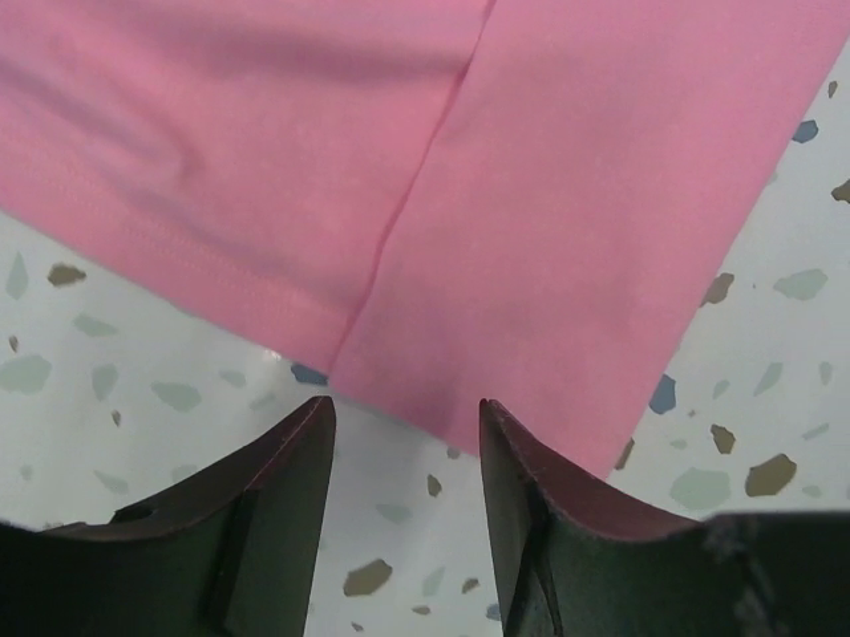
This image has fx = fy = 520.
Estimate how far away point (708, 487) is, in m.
0.20
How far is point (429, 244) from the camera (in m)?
0.18
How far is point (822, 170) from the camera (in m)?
0.18
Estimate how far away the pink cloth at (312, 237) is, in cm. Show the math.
Physical size ≈ 23.2 cm
Edge pixels: (55, 237), (733, 237)
Size in the image = 733 - 55 = 678 px
Depth = focal length × physical size / size in the image = 520 × 23.2 / 678 = 17.8 cm
